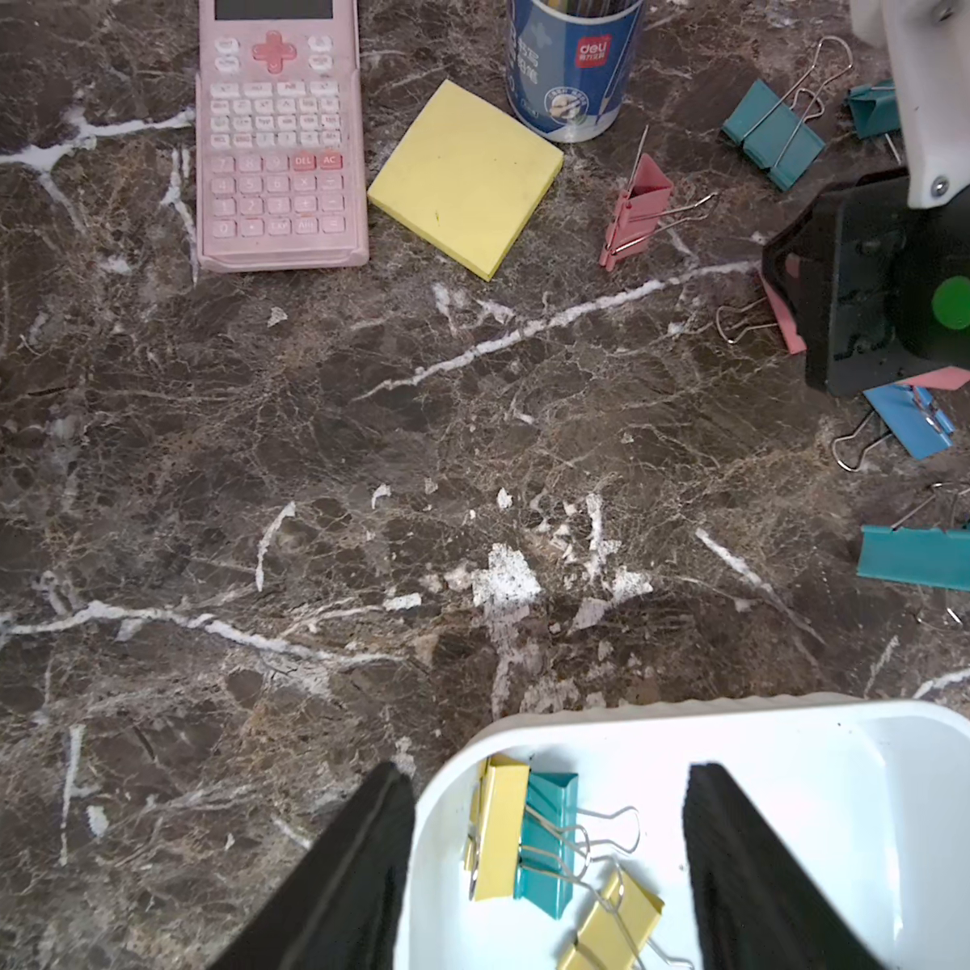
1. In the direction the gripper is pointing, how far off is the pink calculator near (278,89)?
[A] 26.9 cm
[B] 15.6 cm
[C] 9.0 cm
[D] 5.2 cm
[A] 26.9 cm
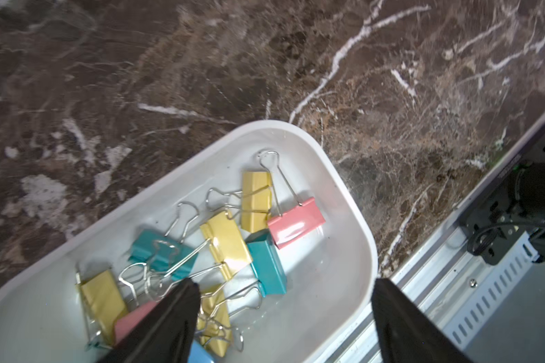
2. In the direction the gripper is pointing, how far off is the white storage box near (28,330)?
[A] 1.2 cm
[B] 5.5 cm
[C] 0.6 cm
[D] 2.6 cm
[D] 2.6 cm
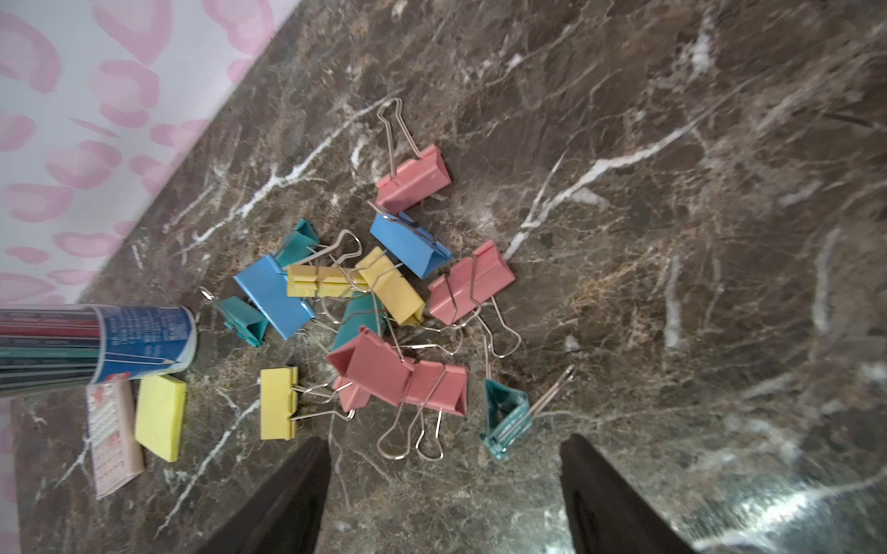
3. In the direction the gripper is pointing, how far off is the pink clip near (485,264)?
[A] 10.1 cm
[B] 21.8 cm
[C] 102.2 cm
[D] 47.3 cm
[A] 10.1 cm
